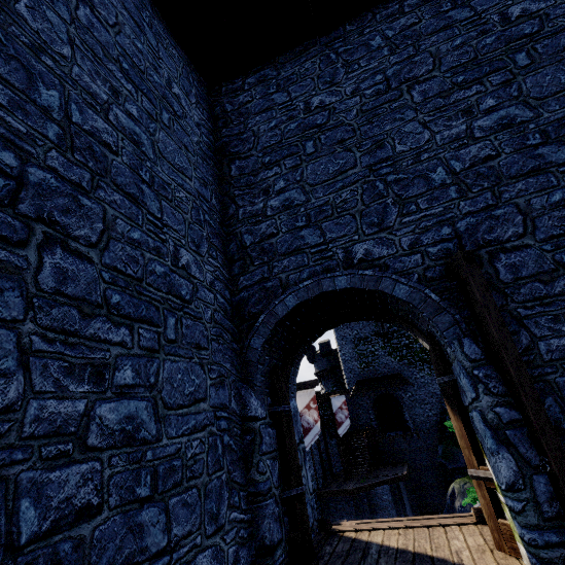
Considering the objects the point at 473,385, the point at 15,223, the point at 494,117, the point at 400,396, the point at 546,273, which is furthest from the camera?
the point at 400,396

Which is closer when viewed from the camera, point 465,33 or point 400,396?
point 465,33

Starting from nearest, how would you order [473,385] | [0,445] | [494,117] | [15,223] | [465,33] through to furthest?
[0,445] → [15,223] → [473,385] → [494,117] → [465,33]

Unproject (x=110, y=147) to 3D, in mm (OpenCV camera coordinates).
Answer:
(-1971, -1544, 3665)

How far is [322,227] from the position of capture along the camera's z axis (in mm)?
5606

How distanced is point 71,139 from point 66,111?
1.01ft

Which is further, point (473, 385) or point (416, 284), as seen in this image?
point (416, 284)

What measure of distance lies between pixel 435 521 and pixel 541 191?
17.4 feet

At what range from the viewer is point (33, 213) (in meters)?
2.52

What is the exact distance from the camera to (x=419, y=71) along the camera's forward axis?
6014mm

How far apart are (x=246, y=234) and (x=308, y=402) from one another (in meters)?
13.2

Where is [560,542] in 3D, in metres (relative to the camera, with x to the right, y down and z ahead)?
(2.67, 2.51, 3.33)

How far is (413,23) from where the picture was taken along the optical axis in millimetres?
6445

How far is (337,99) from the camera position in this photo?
6.46 m

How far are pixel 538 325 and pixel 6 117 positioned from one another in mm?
5846

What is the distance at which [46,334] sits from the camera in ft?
7.72

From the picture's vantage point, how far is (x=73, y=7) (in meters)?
3.74

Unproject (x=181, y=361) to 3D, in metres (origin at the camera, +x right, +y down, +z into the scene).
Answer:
(-1.20, 0.93, 3.83)

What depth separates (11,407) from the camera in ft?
6.59

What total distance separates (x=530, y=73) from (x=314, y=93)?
3553 mm

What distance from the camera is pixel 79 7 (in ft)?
12.6

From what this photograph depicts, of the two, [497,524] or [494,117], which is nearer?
[497,524]

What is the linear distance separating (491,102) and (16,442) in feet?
23.3
